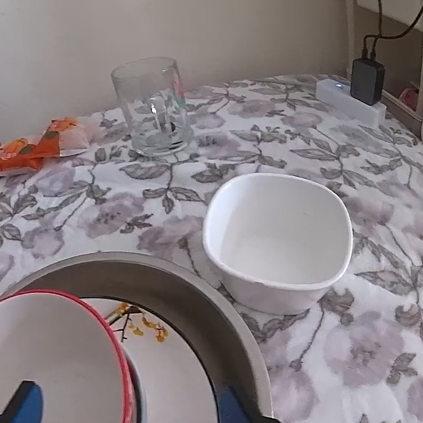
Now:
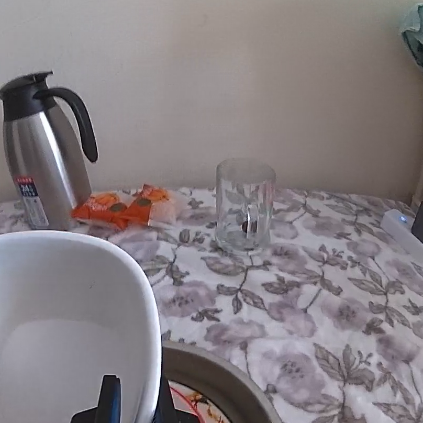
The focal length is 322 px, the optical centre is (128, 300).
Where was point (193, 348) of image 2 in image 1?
[113, 255]
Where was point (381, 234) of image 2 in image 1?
[319, 105]
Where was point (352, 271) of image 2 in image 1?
[293, 143]
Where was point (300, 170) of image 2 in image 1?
[215, 65]
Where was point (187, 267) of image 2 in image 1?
[108, 183]
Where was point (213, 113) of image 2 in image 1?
[105, 32]
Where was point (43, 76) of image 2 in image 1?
out of view
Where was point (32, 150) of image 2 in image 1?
out of view
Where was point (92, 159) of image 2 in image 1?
out of view
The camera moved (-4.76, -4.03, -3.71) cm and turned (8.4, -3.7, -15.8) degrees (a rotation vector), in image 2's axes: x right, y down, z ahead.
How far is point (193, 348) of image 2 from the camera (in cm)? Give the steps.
Match in image 1: (113, 255)
Lens distortion: small
Corrected for the turn = (113, 255) rotated by (-8.4, 3.7, 15.8) degrees = (140, 302)
Parallax in x = 140 - 193 = -53 px
Pixels from centre = 140 - 128 = 12 px
Depth = (focal length × move right - pixels from centre × move ahead) / parallax = (322 × (-4.76) - 12 × (-3.71)) / (-53) = (-1532.72 - (-44.52)) / (-53) = -1488.2 / (-53) = 28.1 cm
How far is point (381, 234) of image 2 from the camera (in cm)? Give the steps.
Match in image 1: (319, 105)
Lens distortion: too large to triangulate
Depth by eye ≈ 40.8 cm
